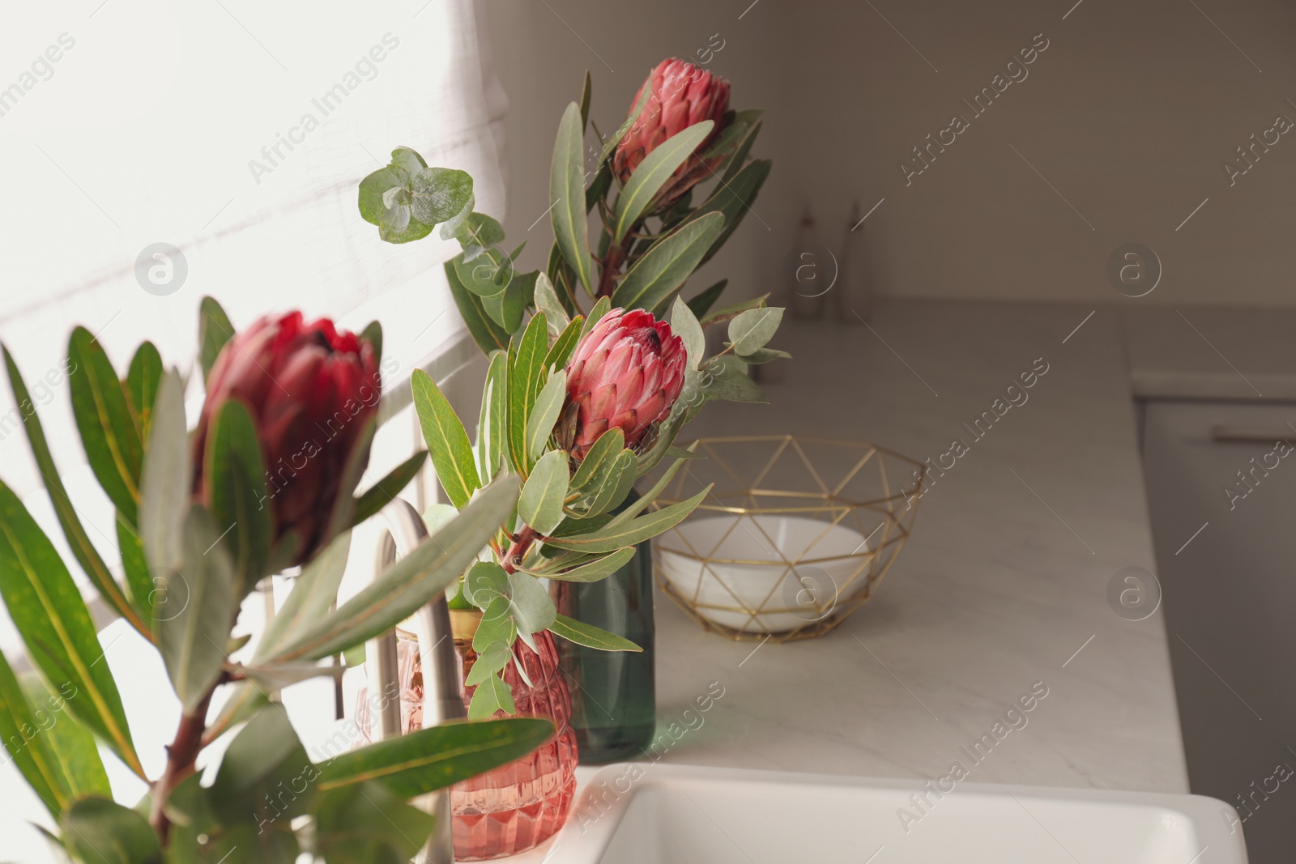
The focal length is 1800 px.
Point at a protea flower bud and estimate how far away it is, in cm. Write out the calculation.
Pixel: (296, 416)
Endpoints: (293, 312), (301, 561)
Size in pixels = √((301 - 293)² + (561 - 312)²) = 249 px
Physical size ≈ 10.5 cm
Depth = focal length · physical size / size in pixels = 1800 · 10.5 / 249 = 75.9 cm
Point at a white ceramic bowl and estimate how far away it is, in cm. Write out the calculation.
Pixel: (762, 569)
Endpoints: (658, 566), (866, 572)
Size in pixels = √((866 - 658)² + (572 - 566)²) = 208 px
Physical size ≈ 18.3 cm
Depth = focal length · physical size / size in pixels = 1800 · 18.3 / 208 = 158.4 cm
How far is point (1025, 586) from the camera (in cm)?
173.8
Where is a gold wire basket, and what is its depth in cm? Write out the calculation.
Pixel: (786, 531)
Endpoints: (656, 578), (923, 479)
Size in pixels = √((923 - 656)² + (578 - 479)²) = 285 px
Physical size ≈ 26.7 cm
Depth = focal length · physical size / size in pixels = 1800 · 26.7 / 285 = 168.6 cm
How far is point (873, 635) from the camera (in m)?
1.62
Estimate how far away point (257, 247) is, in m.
1.18
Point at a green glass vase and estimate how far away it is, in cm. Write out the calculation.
Pixel: (611, 674)
Endpoints: (606, 762), (632, 490)
Size in pixels = √((632 - 606)² + (762 - 490)²) = 273 px
Physical size ≈ 20.7 cm
Depth = focal length · physical size / size in pixels = 1800 · 20.7 / 273 = 136.5 cm
